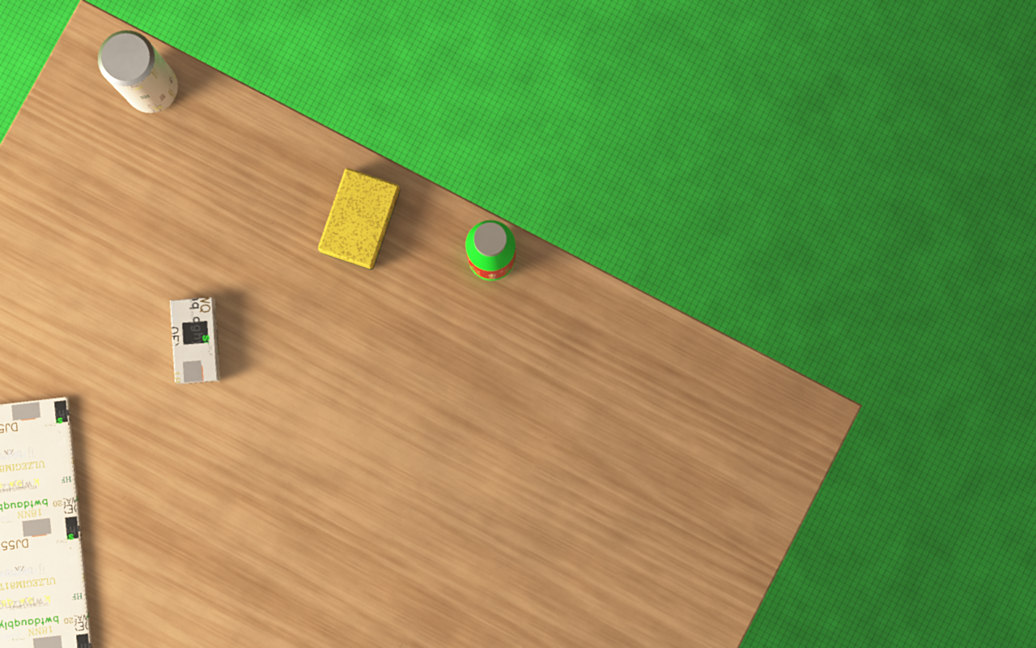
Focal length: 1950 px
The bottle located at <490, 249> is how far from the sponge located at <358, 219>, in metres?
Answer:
0.18
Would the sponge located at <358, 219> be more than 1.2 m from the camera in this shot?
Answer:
yep
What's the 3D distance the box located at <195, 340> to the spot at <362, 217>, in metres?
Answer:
0.20
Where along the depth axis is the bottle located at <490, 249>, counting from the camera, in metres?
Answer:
1.79
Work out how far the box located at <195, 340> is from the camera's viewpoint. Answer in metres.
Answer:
1.90
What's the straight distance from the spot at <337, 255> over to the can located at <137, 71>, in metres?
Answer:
0.26
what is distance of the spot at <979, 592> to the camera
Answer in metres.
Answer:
2.63
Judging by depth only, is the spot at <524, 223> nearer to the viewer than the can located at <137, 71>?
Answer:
nope
